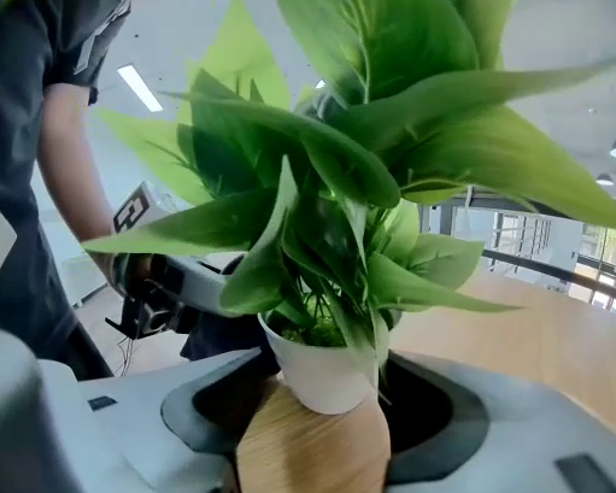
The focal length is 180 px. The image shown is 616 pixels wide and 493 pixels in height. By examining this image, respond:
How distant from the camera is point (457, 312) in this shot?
239mm

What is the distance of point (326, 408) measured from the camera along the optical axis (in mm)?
120

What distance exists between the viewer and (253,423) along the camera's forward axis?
0.397ft

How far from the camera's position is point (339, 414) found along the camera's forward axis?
0.418ft

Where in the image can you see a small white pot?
(320, 375)

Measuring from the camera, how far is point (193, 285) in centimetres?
12.4
